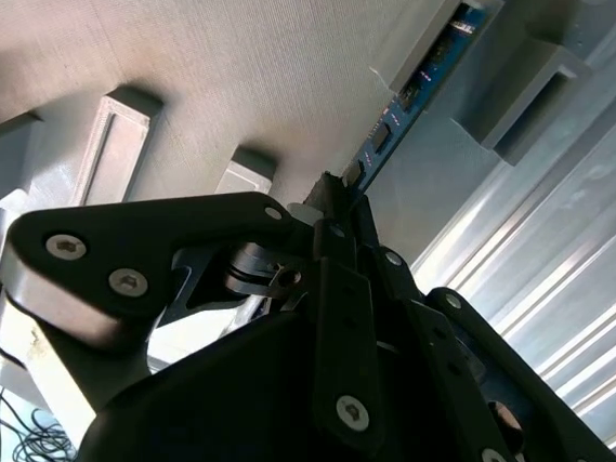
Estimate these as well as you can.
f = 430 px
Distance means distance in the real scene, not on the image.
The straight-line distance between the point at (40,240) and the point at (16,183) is 118 millimeters.
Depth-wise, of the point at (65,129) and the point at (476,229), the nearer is the point at (65,129).
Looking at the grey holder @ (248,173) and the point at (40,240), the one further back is the grey holder @ (248,173).
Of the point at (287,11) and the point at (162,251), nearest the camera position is the point at (162,251).
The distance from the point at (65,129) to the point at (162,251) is 106 millimeters.
